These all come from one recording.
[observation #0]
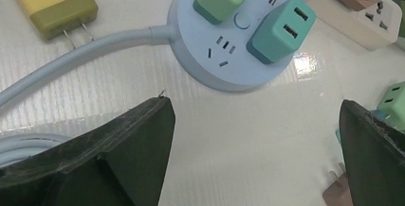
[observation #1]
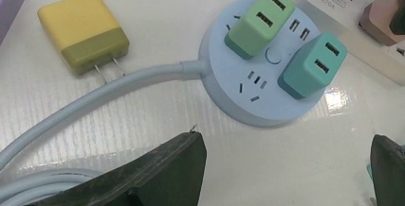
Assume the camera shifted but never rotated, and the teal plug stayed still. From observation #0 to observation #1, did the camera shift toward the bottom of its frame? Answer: No
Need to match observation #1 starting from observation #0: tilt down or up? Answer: Up
